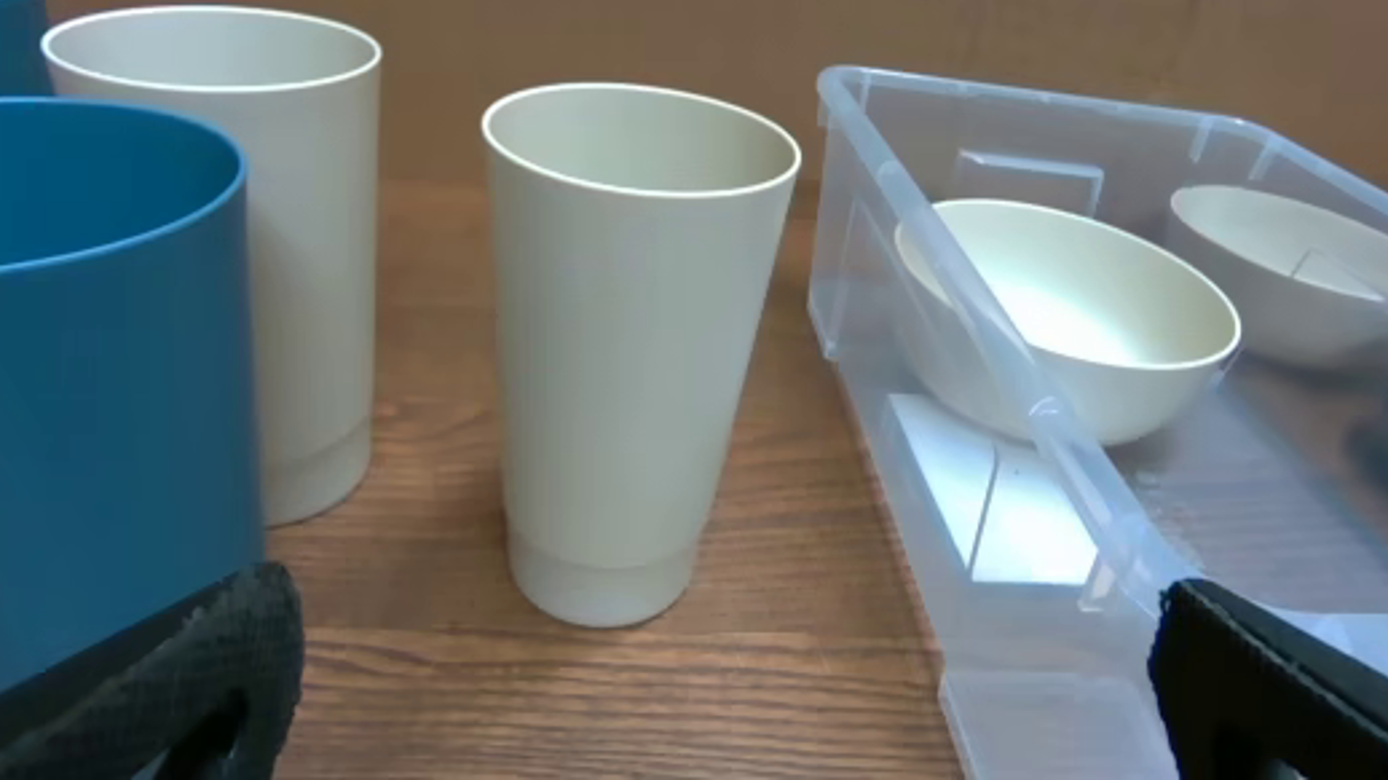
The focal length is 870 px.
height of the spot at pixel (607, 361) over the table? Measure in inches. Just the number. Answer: 4.5
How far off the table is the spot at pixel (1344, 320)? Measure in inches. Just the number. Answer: 2.9
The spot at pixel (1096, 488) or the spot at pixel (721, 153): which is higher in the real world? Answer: spot at pixel (721, 153)
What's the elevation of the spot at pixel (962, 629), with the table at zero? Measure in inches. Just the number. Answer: 0.7
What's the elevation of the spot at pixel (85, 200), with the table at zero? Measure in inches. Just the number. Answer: 5.4
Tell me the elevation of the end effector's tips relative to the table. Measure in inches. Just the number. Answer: 6.8
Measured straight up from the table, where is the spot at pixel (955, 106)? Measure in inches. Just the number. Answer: 5.0
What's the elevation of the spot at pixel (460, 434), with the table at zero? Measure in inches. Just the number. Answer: 0.0
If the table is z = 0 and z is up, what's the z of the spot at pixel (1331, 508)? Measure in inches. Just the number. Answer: 0.0
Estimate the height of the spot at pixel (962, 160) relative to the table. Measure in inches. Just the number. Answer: 3.9
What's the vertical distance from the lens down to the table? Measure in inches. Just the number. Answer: 9.8
